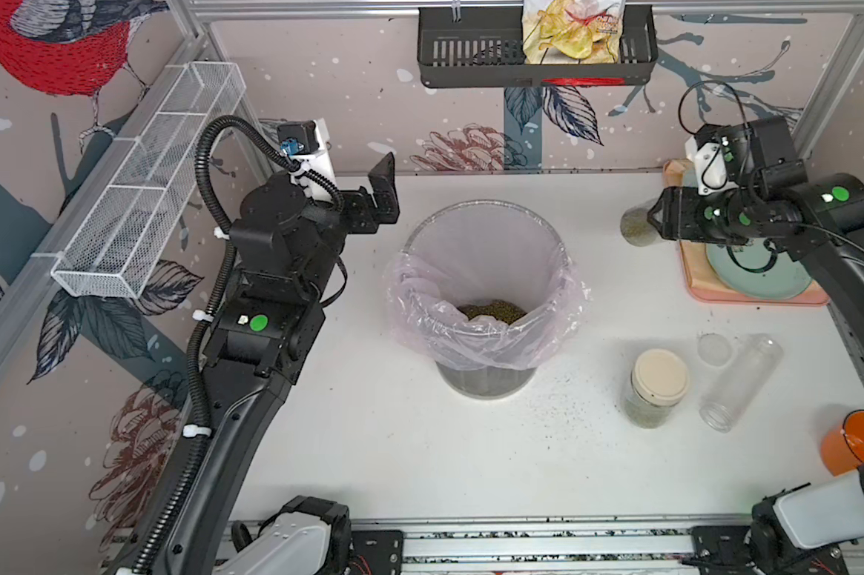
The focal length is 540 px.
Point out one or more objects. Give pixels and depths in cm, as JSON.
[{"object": "tall clear bean jar", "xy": [716, 413], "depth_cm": 85.0}, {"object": "red Chuba chips bag", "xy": [572, 11], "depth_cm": 89.0}, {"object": "mesh waste bin", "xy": [492, 381], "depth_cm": 85.0}, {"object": "mung beans in bin", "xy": [500, 310], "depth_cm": 99.7}, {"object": "beige lidded bean jar", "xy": [660, 378], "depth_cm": 77.1}]
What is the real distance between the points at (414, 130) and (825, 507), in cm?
96.9
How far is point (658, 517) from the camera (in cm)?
80.1
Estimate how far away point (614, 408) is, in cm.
89.0
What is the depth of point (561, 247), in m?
0.772
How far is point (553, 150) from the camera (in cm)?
125.2
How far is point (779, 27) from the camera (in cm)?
102.9
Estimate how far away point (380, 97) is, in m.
1.140
